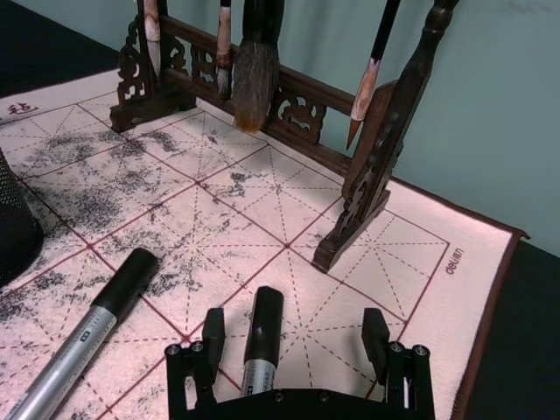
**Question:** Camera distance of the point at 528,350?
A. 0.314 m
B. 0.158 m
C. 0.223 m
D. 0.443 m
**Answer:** C. 0.223 m

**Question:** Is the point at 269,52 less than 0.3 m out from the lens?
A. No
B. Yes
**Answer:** B. Yes

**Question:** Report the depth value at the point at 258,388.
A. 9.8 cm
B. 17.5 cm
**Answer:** B. 17.5 cm

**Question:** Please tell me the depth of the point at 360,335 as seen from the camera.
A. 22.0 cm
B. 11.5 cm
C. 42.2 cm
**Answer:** A. 22.0 cm

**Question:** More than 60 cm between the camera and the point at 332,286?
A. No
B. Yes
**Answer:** A. No

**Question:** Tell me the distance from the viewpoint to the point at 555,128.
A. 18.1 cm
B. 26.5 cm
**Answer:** B. 26.5 cm

